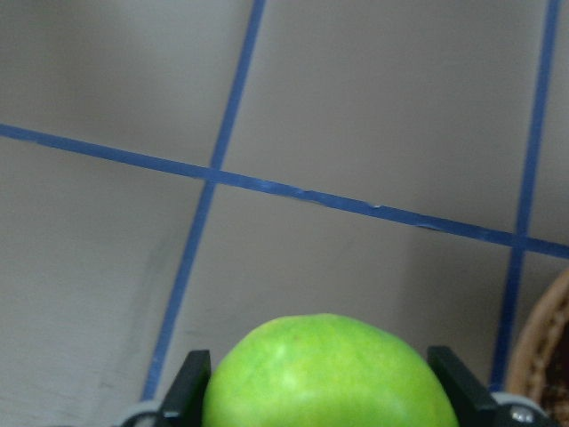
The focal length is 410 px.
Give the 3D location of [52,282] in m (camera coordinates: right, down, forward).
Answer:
(-0.176, 0.051, 0.311)

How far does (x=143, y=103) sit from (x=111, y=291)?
0.149m

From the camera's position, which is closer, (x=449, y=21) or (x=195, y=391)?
(x=195, y=391)

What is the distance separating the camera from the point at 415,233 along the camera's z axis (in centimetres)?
30.4

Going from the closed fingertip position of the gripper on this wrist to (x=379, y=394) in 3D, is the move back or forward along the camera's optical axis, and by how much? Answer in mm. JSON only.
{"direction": "back", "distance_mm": 32}

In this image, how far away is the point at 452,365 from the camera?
133 millimetres

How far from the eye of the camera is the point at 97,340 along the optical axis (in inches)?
11.89

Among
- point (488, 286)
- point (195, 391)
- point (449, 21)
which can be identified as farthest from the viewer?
point (449, 21)

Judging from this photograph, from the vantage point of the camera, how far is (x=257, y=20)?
0.337 metres

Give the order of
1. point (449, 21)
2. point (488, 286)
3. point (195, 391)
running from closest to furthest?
point (195, 391)
point (488, 286)
point (449, 21)

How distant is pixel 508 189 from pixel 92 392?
33.7cm

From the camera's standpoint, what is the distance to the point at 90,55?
33.9 centimetres

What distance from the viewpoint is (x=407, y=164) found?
312 mm

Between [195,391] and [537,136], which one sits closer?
[195,391]

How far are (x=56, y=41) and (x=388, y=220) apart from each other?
0.308m

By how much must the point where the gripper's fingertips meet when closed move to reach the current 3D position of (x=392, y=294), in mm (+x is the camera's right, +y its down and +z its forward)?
(65, -1, 137)

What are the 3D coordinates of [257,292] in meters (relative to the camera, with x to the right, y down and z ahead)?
(-0.021, 0.057, 0.302)

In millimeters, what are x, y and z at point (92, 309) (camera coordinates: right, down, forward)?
(-144, 70, 306)

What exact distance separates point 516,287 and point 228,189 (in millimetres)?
221

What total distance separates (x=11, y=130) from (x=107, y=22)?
11.8cm

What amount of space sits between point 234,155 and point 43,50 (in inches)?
7.38

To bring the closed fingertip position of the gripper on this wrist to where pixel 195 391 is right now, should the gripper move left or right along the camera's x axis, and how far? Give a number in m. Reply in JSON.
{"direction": "left", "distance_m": 0.040}

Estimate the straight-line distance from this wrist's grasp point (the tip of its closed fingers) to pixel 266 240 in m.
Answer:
0.155

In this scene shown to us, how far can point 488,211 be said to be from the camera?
0.304 metres

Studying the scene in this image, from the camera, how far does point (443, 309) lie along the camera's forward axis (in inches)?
11.57

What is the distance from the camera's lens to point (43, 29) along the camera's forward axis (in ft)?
1.132

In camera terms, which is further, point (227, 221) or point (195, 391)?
point (227, 221)
